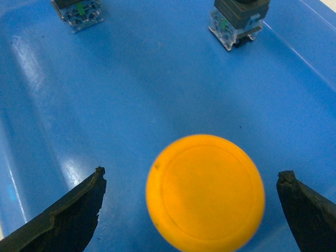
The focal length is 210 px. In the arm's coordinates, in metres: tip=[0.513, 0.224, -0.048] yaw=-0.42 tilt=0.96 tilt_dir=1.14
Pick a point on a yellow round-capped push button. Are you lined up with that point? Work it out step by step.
Yellow round-capped push button: at (205, 191)
Going straight down, the gripper lands at: (188, 178)
Error right in the picture ~ 0.002 m
Error up in the picture ~ -0.011 m
Picture right, in the arm's axes = (cos(yaw), sin(yaw)) = (cos(-0.42), sin(-0.42)) = (0.913, -0.408)
Picture up, in the arm's axes = (-sin(yaw), cos(yaw)) = (0.408, 0.913)
Move = error right * picture right + error up * picture up = 0.002 * (0.913, -0.408) + (-0.011) * (0.408, 0.913) = (-0.003, -0.011) m
New position = tip + move = (0.513, 0.224) + (-0.003, -0.011) = (0.510, 0.213) m
Distance to move = sqrt((-0.003)**2 + (-0.011)**2) = 0.011 m
Lined up (within 0.02 m)? 0.011 < 0.02, so yes
